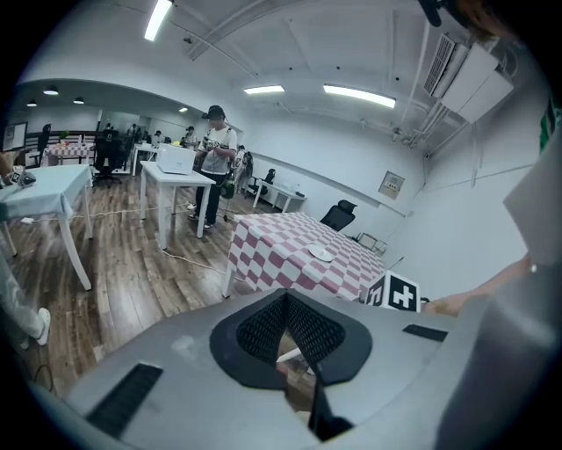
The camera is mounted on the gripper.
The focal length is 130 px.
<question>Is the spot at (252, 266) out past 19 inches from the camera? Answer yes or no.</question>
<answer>Yes</answer>
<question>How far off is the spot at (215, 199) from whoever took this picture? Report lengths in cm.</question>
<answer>Depth: 169.2 centimetres.</answer>
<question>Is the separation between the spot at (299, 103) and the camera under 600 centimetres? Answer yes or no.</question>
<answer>Yes</answer>
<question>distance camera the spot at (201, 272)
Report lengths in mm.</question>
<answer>I'd estimate 1117 millimetres.</answer>
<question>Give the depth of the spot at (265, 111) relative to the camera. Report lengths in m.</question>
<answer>Close to 3.620 metres.</answer>
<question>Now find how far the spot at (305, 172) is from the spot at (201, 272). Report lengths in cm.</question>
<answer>Around 327.1 centimetres, point to point.</answer>
